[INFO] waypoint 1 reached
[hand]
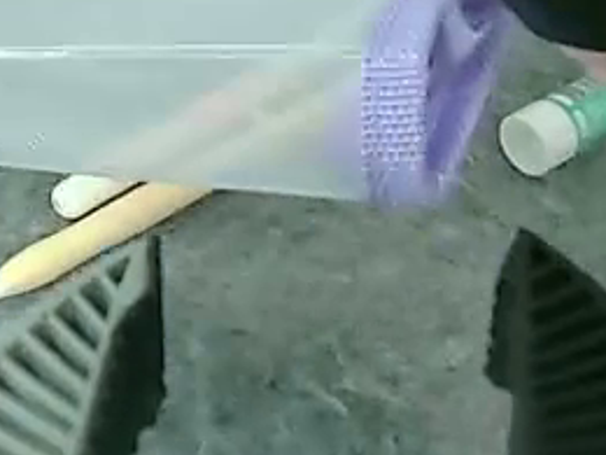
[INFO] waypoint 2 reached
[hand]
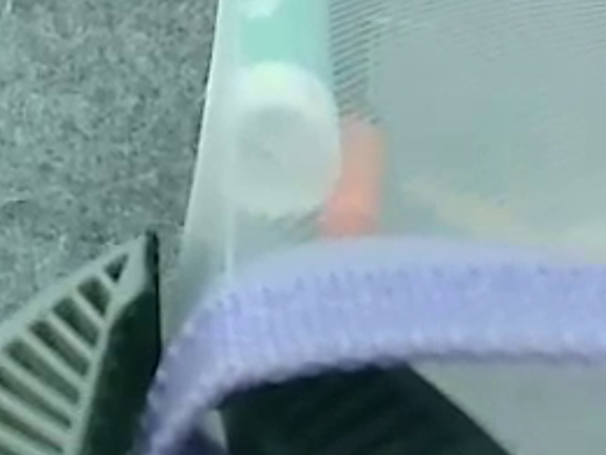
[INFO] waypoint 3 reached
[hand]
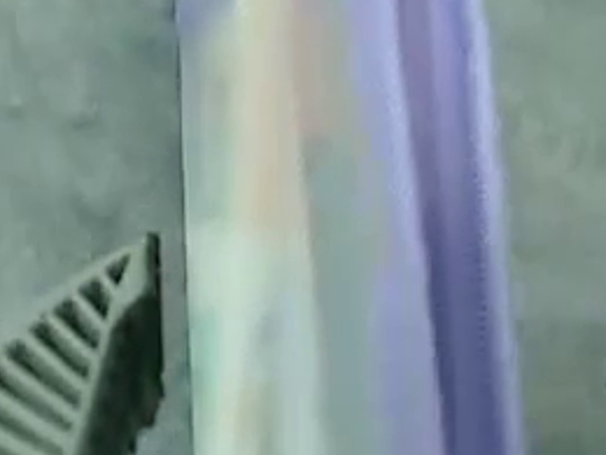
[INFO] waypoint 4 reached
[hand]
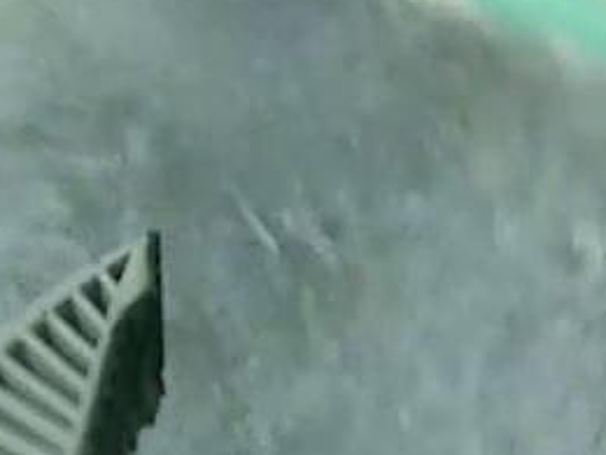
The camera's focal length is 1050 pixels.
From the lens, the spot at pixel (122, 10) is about 24.1 centimeters away.
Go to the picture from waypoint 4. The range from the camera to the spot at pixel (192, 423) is 23.9 centimeters.
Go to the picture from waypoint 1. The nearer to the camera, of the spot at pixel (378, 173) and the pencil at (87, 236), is the spot at pixel (378, 173).
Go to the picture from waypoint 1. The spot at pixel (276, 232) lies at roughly 30.0 centimeters from the camera.
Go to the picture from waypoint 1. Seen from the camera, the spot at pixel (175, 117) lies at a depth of 18.3 centimeters.
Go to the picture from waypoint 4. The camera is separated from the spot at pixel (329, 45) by 25.8 centimeters.
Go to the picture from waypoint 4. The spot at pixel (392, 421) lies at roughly 25.4 centimeters from the camera.
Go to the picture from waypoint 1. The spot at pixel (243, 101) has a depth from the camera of 17.4 centimeters.
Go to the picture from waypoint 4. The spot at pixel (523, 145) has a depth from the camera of 27.3 centimeters.
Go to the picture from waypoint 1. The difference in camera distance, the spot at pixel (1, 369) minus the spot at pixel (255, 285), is -18.7 centimeters.
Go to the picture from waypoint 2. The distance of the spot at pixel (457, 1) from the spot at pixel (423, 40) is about 1.5 centimeters.
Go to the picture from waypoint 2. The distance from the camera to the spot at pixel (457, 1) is 27.4 centimeters.
